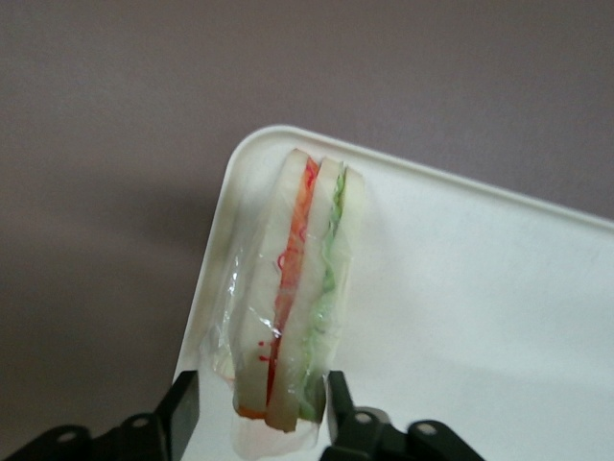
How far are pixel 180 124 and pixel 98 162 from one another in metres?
0.06

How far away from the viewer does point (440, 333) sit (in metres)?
0.25

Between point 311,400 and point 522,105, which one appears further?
point 522,105

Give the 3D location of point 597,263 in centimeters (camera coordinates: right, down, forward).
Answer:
(19.1, 1.9, 24.5)

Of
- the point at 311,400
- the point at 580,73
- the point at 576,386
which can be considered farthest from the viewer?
the point at 576,386

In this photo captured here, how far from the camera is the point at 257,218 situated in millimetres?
241

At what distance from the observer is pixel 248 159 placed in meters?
0.24

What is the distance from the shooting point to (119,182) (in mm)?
249

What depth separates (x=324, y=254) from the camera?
0.17 metres

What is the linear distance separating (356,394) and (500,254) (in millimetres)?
134

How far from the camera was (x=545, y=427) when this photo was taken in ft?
0.84

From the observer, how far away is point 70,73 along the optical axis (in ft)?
0.80

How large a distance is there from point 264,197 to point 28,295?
18.2cm

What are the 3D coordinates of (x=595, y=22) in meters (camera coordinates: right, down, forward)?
(0.177, -0.132, 0.231)

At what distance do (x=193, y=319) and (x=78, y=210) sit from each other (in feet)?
0.35

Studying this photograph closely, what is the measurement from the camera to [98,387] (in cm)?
26.3

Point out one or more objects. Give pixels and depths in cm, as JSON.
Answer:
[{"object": "sandwich", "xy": [297, 287], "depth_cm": 16.0}, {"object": "tray", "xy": [481, 318], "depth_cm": 24.6}]

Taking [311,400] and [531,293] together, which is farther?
[531,293]
